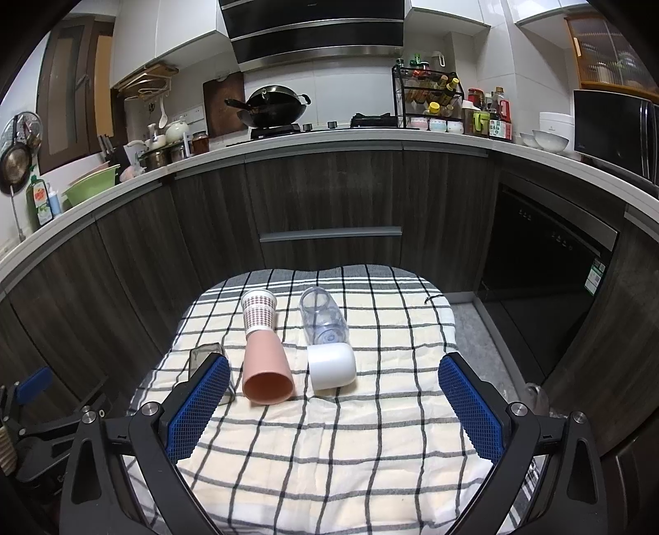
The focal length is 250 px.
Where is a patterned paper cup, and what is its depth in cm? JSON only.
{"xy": [259, 303], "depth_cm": 45.6}
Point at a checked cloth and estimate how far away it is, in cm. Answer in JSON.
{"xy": [378, 454], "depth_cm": 26.4}
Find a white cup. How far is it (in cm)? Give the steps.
Pixel: (333, 366)
Edges: (309, 368), (355, 362)
Apparent size = √((355 - 309)² + (368 - 362)²) = 46 px
Physical size ≈ 6.4 cm
Distance = focal length · physical size / apparent size = 250 · 6.4 / 46 = 34.8 cm
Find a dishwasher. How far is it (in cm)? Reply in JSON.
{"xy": [547, 261], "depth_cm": 56.3}
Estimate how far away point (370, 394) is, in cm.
34.7
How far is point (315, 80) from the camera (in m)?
1.093
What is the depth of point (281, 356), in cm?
35.0
